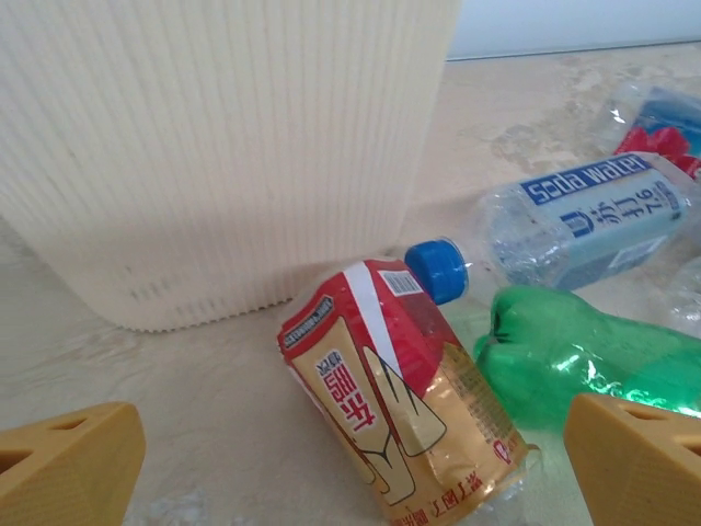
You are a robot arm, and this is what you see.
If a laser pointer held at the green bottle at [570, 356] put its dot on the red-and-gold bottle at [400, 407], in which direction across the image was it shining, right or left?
left
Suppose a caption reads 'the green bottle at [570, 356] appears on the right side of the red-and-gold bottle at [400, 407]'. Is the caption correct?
yes
